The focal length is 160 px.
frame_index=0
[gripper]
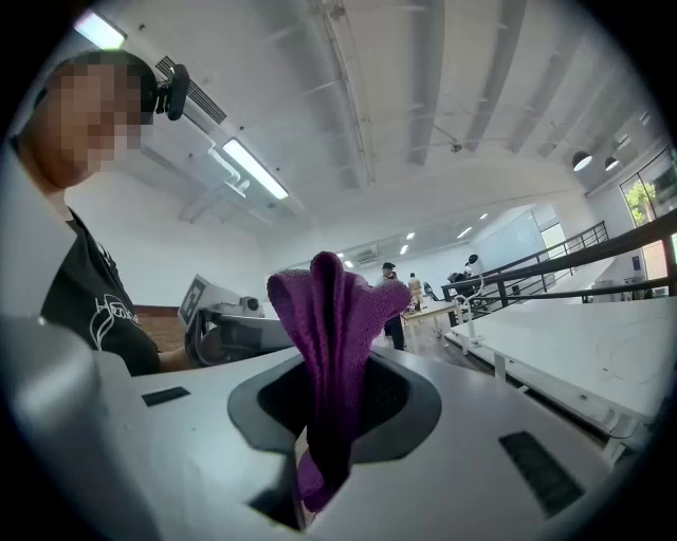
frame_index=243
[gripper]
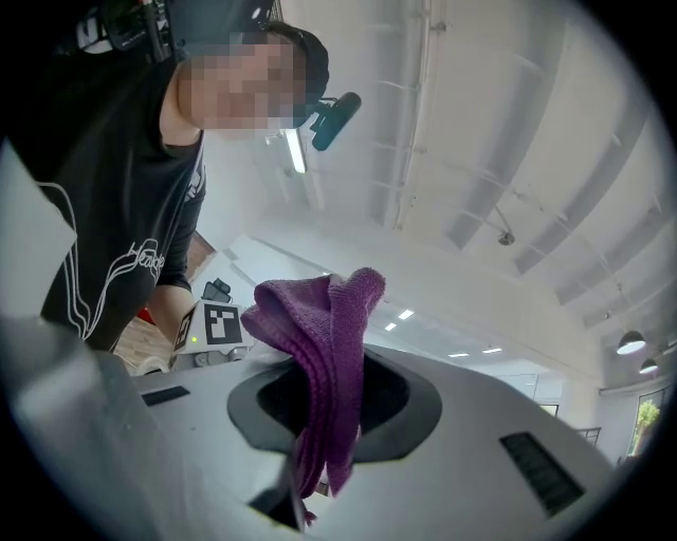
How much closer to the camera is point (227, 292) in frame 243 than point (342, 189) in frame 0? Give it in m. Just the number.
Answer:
0.83
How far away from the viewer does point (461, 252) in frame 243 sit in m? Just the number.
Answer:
2.61
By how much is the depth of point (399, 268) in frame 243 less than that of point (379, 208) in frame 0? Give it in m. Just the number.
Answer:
0.63
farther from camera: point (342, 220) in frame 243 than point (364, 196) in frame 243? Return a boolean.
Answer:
true
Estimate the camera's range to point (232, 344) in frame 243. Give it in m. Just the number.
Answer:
0.17
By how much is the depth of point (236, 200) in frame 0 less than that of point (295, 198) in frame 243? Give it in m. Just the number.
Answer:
0.86
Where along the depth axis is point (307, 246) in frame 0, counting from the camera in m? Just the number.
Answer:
3.49
